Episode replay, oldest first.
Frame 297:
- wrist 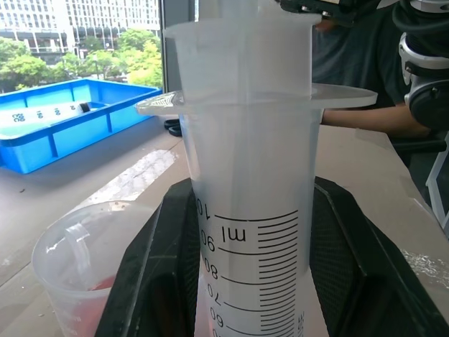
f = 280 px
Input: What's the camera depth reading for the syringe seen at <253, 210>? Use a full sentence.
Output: The syringe seen at <253, 210> lies at roughly 7.2cm from the camera.
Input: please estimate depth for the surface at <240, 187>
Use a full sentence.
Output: From the lens, the surface at <240, 187> is about 7.1cm away.
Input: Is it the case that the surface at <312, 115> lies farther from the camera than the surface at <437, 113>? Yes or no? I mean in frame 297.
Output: no
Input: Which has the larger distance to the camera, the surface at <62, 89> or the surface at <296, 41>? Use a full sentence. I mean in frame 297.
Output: Of the surface at <62, 89> and the surface at <296, 41>, the one farther from the camera is the surface at <62, 89>.
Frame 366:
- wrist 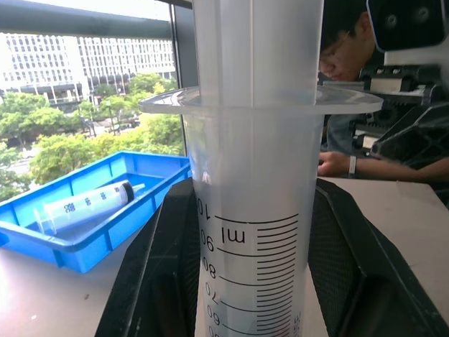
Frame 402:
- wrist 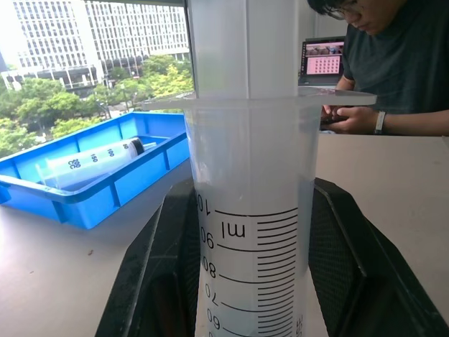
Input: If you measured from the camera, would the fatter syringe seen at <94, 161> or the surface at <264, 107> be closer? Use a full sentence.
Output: Measured from the camera, the closer of the fatter syringe seen at <94, 161> and the surface at <264, 107> is the surface at <264, 107>.
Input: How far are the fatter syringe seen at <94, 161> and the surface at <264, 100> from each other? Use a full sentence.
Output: Measured in 3D, the distance from the fatter syringe seen at <94, 161> to the surface at <264, 100> is 39.3cm.
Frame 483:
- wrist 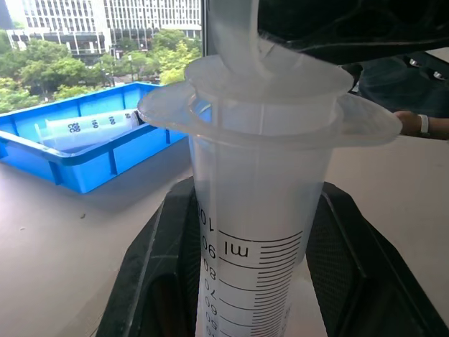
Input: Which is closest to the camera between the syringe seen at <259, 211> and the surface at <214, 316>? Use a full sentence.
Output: Of the syringe seen at <259, 211> and the surface at <214, 316>, nearest the camera position is the syringe seen at <259, 211>.
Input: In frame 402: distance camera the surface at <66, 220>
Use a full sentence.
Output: The z-distance from the camera to the surface at <66, 220> is 32.6cm.
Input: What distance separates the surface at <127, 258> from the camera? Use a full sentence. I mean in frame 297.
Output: The surface at <127, 258> appears at a camera distance of 6.4cm.
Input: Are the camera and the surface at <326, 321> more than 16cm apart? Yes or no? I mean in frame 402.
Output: no
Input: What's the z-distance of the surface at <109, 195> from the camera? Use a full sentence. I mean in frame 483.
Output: The surface at <109, 195> has a depth from the camera of 32.3cm.
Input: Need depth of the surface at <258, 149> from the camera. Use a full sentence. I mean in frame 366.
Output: The picture puts the surface at <258, 149> at a depth of 6.7cm.
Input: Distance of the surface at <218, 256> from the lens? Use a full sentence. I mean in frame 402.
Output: The surface at <218, 256> appears at a camera distance of 8.1cm.
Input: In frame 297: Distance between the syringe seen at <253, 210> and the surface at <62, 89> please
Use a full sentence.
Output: The direct distance between the syringe seen at <253, 210> and the surface at <62, 89> works out to 60.5cm.
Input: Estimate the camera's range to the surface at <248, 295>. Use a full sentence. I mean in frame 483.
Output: The surface at <248, 295> appears at a camera distance of 8.3cm.
